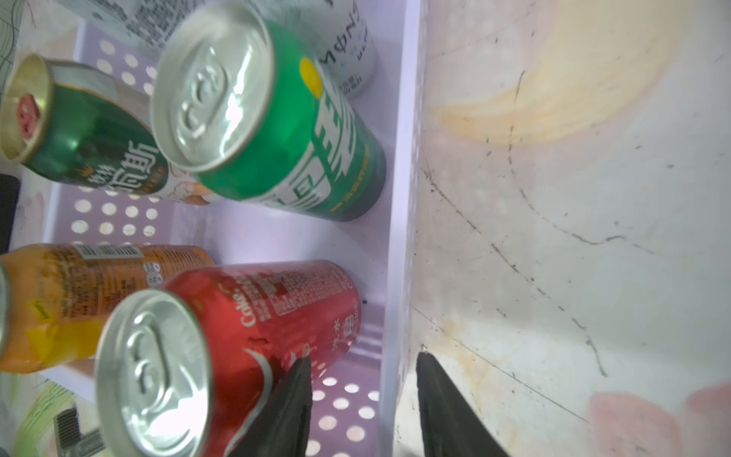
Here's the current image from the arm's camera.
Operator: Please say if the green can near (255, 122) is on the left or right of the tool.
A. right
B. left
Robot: B
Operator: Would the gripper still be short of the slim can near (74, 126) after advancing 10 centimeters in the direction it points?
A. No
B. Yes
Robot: A
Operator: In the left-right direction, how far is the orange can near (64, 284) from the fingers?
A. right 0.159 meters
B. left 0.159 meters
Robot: B
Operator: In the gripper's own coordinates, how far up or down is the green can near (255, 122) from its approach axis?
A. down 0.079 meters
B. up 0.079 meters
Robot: B
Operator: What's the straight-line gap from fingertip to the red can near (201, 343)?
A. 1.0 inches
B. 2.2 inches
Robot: B
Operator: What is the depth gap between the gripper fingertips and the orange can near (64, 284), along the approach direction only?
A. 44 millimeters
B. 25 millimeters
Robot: A
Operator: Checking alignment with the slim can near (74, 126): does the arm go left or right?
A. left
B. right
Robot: A
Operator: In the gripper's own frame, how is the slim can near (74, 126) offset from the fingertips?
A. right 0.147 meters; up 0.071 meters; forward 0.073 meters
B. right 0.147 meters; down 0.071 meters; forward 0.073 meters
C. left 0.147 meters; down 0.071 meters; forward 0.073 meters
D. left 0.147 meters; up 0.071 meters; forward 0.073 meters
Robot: D
